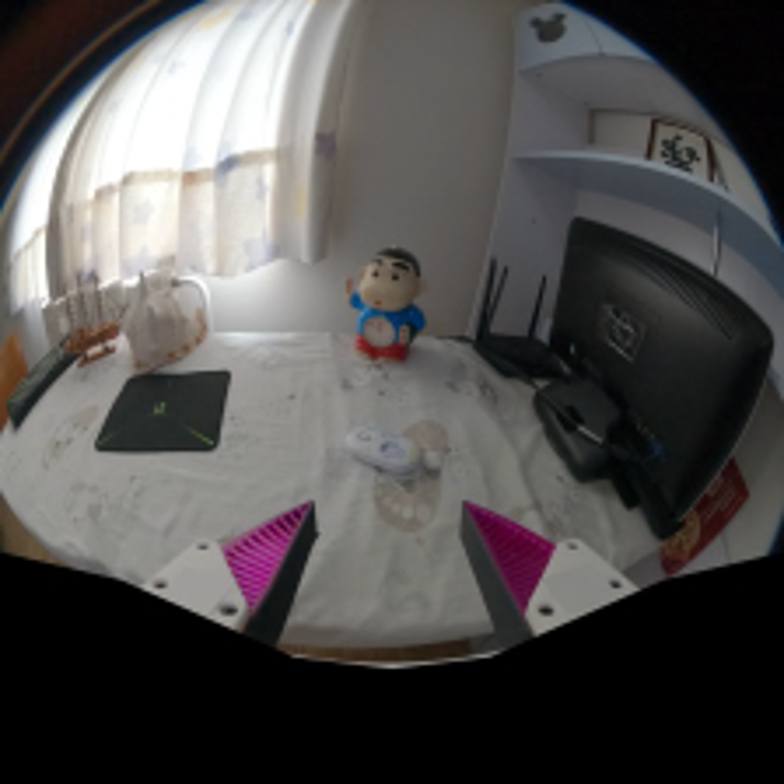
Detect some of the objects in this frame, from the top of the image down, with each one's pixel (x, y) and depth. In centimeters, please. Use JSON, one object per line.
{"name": "cartoon boy figurine", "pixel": [386, 292], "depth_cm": 52.0}
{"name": "white cloth bag", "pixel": [159, 330], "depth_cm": 46.6}
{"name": "black mouse pad", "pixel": [152, 411], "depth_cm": 39.9}
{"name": "white power strip", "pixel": [575, 582], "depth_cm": 7.0}
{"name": "white power strip", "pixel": [201, 582], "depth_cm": 6.8}

